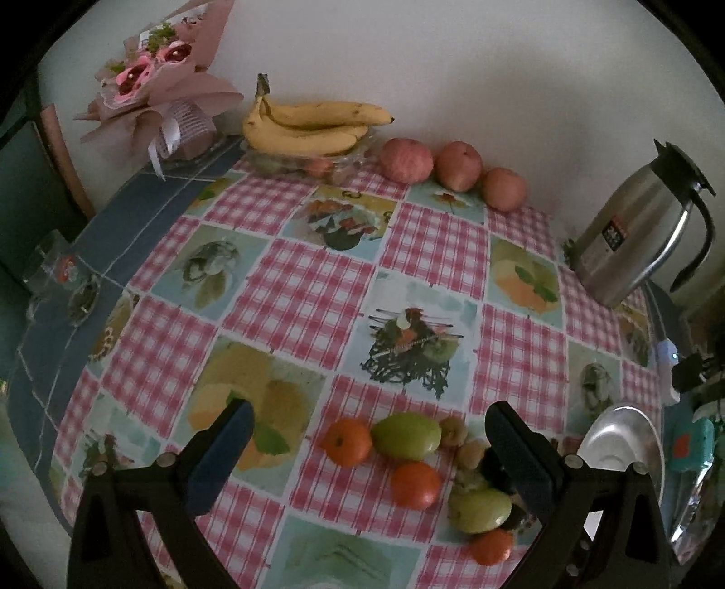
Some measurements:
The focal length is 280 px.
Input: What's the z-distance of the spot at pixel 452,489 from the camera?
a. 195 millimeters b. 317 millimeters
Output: a.
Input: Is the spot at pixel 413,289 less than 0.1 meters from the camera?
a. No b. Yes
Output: a.
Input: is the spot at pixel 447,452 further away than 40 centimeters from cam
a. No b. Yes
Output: a.
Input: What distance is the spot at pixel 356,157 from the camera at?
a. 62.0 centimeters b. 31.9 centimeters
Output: b.
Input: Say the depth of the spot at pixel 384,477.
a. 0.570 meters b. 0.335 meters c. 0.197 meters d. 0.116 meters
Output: c.
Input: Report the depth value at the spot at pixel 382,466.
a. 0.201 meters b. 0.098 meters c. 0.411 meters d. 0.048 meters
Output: a.
